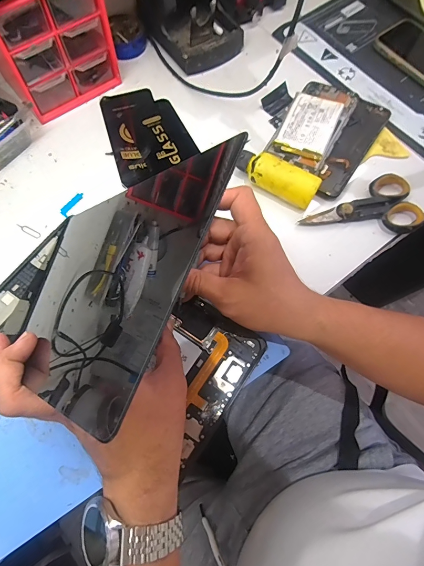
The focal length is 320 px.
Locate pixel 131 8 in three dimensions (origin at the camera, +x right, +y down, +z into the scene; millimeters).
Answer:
(-117, -389, 482)

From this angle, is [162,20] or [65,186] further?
[162,20]

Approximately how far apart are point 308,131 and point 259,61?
147mm

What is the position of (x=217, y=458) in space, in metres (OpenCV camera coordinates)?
(0.009, 0.320, 0.555)

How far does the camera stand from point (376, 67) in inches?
18.93

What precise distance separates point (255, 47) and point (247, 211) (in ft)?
1.134

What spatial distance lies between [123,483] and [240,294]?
0.166 metres

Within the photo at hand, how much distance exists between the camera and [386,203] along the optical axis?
0.381 m

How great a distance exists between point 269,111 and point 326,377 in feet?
1.261

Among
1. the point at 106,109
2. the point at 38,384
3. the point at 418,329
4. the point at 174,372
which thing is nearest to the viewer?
the point at 38,384

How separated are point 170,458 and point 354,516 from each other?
201 millimetres

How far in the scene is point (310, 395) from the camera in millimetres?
461

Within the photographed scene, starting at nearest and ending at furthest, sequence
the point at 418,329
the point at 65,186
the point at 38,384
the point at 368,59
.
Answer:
the point at 38,384, the point at 418,329, the point at 65,186, the point at 368,59

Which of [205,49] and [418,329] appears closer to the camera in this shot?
[418,329]

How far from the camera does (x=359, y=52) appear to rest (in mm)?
491

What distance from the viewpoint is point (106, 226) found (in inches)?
18.37

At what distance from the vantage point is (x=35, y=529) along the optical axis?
242mm

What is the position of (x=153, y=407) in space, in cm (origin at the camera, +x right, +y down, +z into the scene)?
(-4.3, 9.2, 22.7)

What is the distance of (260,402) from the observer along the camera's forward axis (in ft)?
1.584

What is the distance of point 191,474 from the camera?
1.599 ft

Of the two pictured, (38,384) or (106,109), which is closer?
(38,384)

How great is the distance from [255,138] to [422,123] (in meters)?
0.222

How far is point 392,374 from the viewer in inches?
12.25
